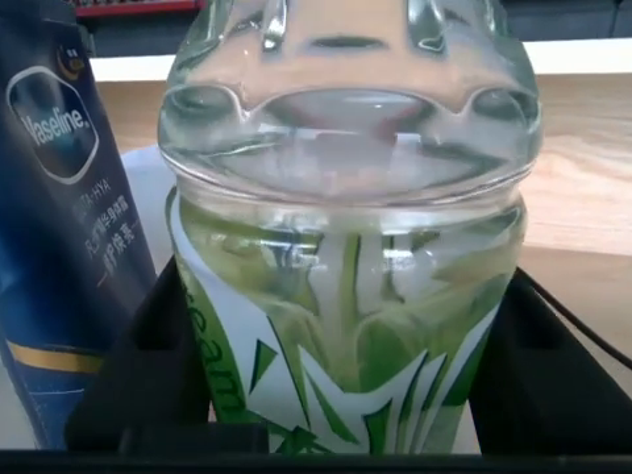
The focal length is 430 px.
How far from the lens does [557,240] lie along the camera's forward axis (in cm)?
38.8

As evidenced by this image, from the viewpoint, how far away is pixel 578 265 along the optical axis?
36.2 cm

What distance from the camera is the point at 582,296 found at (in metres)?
0.32

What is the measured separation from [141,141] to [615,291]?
0.47 metres

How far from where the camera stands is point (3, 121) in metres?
0.08

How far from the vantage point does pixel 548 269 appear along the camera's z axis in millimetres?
356

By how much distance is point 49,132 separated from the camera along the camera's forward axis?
89mm

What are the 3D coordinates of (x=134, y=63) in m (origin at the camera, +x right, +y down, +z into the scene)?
(-0.151, -0.145, 0.353)

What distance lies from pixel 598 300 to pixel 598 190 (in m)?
0.10

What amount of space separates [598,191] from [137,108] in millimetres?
445

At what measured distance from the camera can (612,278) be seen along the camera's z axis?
0.34 m

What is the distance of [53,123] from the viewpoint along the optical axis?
9.1 centimetres

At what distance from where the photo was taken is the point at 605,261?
0.37 meters

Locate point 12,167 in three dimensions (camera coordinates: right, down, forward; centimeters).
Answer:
(-5.8, -1.3, 8.0)

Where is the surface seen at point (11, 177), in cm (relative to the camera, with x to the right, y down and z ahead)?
(-5.8, -1.1, 8.0)

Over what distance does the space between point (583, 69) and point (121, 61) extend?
0.35m
